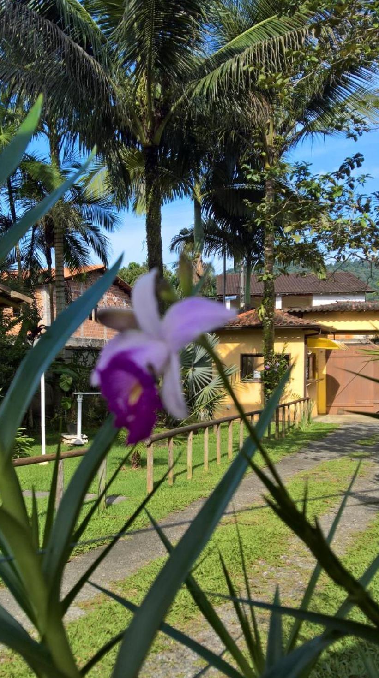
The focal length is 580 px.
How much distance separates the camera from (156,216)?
9.76 metres

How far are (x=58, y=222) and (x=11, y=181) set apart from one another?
3948mm

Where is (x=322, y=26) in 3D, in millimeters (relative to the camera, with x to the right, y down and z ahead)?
(1340, -3138, 6111)

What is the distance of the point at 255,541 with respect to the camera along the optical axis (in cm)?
486

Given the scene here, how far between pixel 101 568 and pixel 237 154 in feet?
37.1

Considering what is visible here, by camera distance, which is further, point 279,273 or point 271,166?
point 279,273

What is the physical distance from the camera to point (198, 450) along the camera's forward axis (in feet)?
32.5

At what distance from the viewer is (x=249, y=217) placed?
16273 millimetres

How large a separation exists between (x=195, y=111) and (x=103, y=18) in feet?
7.16

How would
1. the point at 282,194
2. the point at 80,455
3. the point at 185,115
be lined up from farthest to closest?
the point at 185,115 > the point at 282,194 > the point at 80,455

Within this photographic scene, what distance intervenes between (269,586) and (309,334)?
38.3 feet

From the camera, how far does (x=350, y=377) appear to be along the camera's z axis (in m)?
17.0

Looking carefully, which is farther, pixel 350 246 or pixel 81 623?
pixel 350 246

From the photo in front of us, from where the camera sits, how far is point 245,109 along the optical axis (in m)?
10.5

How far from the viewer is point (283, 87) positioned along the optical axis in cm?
608

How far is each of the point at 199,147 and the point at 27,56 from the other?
3.84 metres

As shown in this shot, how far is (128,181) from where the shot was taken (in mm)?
11661

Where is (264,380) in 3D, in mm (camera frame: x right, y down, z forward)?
(1471, 817, 11427)

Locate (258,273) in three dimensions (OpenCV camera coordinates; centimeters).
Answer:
(220, -209, 1890)

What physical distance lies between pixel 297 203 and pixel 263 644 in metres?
4.59

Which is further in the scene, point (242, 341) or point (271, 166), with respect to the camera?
point (242, 341)

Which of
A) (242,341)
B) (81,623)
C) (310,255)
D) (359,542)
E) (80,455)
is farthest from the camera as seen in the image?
(242,341)

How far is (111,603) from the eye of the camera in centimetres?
367
